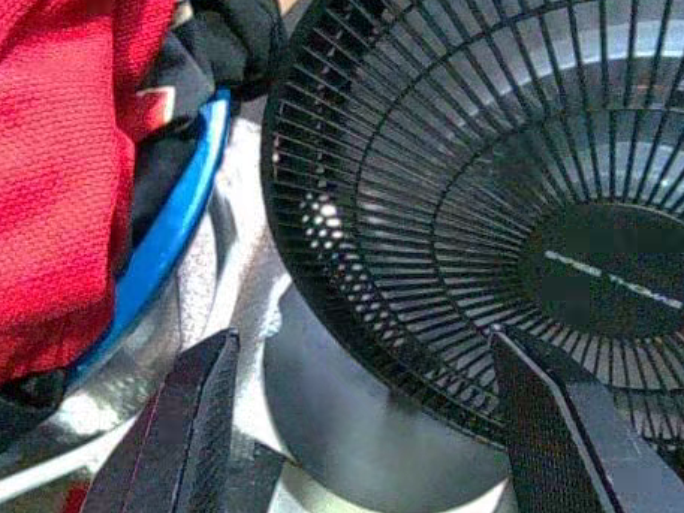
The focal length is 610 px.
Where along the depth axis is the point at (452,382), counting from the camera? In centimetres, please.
Around 35.3 centimetres.
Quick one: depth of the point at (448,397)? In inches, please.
Around 14.1 inches.
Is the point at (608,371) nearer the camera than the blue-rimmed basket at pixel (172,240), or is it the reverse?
The blue-rimmed basket at pixel (172,240).
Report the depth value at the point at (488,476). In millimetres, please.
Around 630 millimetres.
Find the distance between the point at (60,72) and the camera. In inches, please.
Around 4.7 inches.
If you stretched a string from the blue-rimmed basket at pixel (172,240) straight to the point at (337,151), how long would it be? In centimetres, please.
Around 10.1 centimetres.
